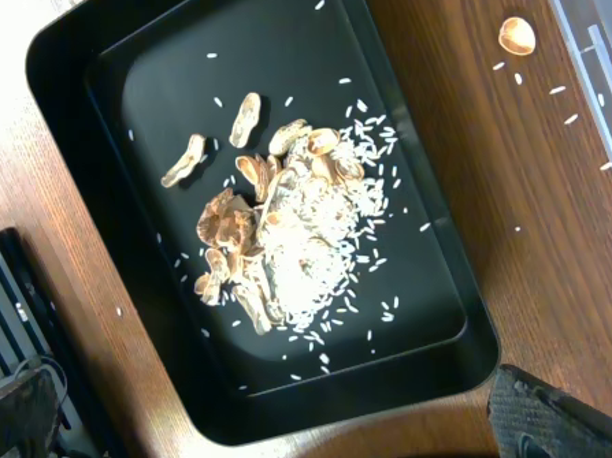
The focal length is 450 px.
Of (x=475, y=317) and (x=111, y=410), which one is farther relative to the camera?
(x=111, y=410)

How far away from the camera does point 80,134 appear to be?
0.263m

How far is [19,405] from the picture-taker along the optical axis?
0.077 meters

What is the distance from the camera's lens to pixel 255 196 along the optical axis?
27.3cm

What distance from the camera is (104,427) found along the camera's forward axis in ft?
1.064

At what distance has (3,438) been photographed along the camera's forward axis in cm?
7.2

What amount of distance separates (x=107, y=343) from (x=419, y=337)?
0.222 m

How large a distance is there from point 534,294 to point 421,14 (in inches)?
6.60

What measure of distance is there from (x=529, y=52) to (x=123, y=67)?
0.231 metres

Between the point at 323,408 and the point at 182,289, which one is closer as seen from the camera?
the point at 323,408

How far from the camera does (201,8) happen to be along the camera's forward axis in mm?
257

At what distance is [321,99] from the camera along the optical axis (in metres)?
0.256

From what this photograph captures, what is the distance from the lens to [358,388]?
0.275 m

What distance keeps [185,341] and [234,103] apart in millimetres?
156

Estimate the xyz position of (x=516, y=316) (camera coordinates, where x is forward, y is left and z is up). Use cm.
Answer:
(26.4, -12.2, -5.1)

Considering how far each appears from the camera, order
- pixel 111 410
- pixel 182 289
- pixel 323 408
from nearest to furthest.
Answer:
pixel 323 408, pixel 182 289, pixel 111 410

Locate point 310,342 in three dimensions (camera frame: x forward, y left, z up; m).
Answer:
(0.289, -0.002, -0.074)
